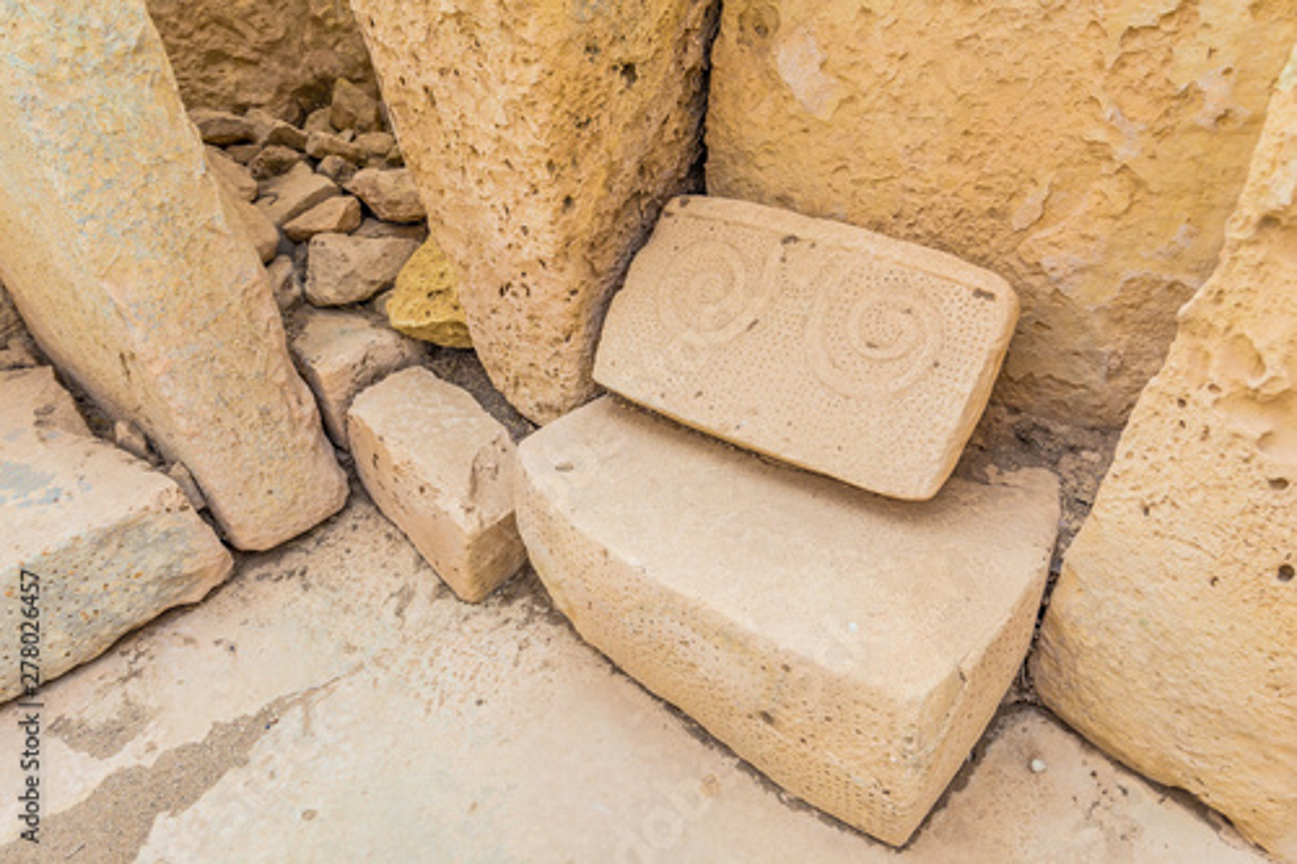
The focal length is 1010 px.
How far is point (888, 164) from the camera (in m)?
1.785
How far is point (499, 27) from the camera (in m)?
1.657
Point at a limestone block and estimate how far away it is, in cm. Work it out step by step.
Position in the image: (792, 603)
Opposite edges: (517, 489), (1005, 691)
Size in the image = sqrt((1005 - 517)^2 + (691 - 489)^2) = 528 px
True size ≈ 84.1 cm
Depth = focal length * true size / size in the image = 1010 * 84.1 / 528 = 160.9 cm
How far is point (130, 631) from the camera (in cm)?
200.3
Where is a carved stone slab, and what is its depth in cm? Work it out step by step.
Position in the image: (808, 343)
Opposite edges: (621, 297), (989, 385)
Size in the image = sqrt((989 - 621)^2 + (385 - 297)^2) = 378 px
True size ≈ 64.9 cm
Depth = focal length * true size / size in the image = 1010 * 64.9 / 378 = 173.4 cm
